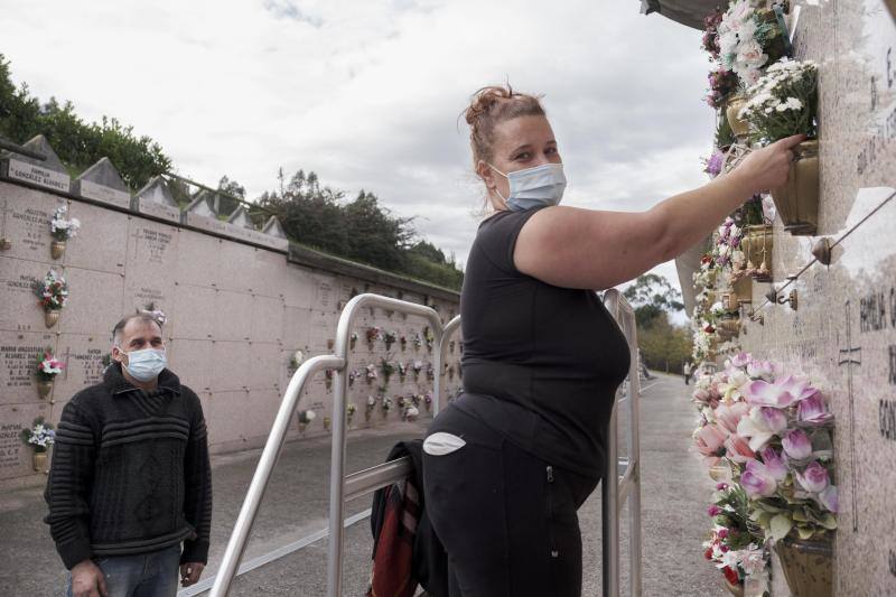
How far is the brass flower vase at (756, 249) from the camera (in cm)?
297.7
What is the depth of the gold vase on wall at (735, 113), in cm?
256.8
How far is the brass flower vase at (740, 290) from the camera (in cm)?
382.6
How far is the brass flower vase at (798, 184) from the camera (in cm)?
190.1
